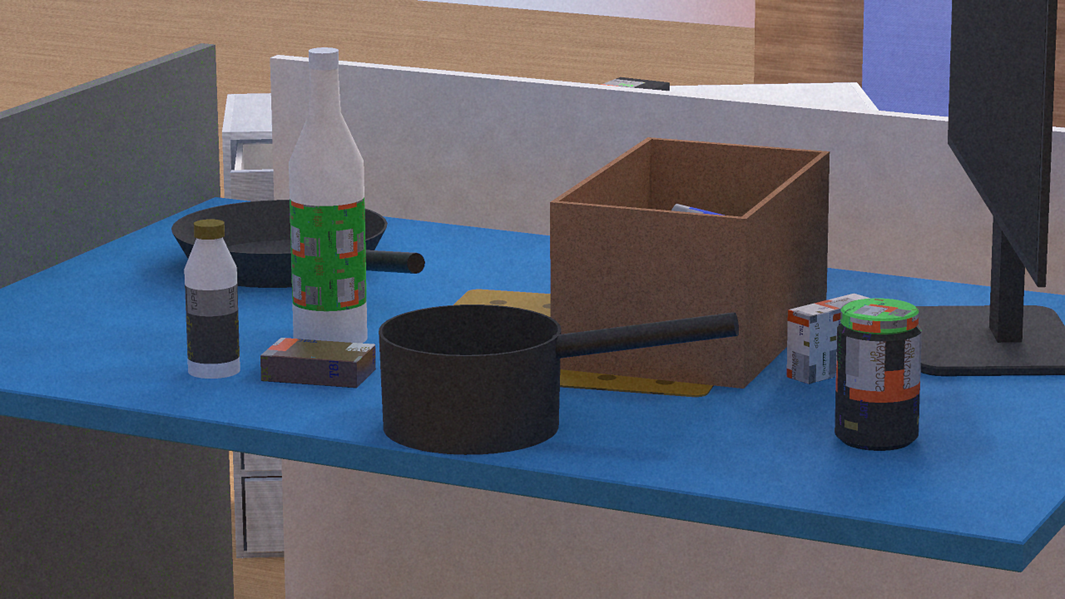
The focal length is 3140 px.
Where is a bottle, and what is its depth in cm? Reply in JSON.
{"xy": [211, 304], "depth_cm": 307.7}
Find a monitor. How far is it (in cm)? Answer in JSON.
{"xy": [1009, 184], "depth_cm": 302.3}
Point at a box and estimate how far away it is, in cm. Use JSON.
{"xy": [318, 363], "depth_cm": 306.8}
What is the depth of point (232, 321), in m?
3.094
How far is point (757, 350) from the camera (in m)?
3.084
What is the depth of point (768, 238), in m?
3.083
